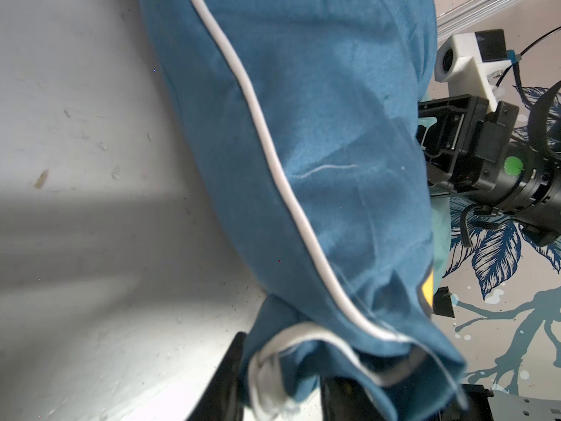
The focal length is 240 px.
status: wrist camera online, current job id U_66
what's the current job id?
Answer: it's U_66
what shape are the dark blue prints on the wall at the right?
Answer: they're shaped like leaves with veins.
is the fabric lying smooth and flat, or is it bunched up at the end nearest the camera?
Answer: it's bunched up and curled over at the near end.
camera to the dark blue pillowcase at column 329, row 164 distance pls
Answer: 0.078 m
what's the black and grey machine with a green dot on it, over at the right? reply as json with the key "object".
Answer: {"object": "robot arm"}
